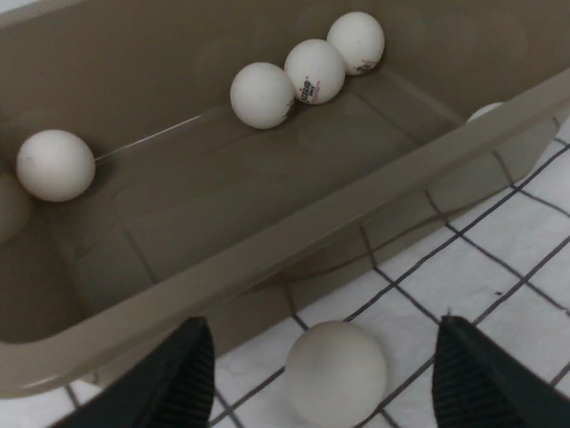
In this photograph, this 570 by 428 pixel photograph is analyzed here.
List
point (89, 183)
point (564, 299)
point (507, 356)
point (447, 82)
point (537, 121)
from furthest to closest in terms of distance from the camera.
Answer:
point (447, 82), point (89, 183), point (564, 299), point (537, 121), point (507, 356)

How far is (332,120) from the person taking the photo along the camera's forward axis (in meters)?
0.369

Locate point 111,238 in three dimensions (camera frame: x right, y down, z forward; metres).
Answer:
(-0.097, 0.014, 0.306)

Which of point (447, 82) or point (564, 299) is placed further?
point (447, 82)

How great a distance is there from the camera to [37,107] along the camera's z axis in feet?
1.016

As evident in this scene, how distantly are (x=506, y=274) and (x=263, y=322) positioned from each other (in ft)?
0.422

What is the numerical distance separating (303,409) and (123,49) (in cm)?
22.3

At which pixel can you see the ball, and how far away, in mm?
(336, 371), 214 mm

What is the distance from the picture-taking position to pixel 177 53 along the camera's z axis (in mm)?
335

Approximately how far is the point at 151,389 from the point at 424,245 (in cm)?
22.3

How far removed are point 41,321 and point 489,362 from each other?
17.3 centimetres

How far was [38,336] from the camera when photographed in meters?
0.195

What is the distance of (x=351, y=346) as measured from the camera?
218 millimetres

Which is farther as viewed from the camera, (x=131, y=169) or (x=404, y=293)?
(x=131, y=169)

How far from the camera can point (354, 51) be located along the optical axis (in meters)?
0.374

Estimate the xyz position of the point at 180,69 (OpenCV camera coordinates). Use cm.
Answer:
(-6.5, -9.1, 34.2)

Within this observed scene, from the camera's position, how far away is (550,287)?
0.264 meters

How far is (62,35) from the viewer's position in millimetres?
296
